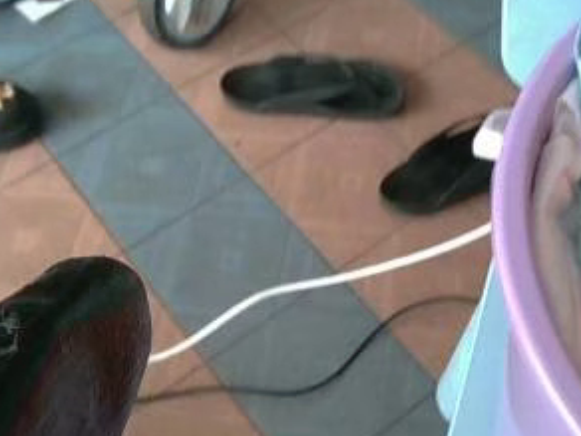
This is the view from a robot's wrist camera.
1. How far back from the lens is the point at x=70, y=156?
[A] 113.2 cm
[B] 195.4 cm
A
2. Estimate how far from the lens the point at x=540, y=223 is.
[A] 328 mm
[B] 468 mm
A
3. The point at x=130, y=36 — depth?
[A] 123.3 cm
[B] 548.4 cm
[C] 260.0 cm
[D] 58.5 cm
A
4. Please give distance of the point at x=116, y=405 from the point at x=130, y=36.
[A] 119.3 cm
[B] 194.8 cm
A
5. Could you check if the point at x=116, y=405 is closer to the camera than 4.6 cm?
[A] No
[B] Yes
A
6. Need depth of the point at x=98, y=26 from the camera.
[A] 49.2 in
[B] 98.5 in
A
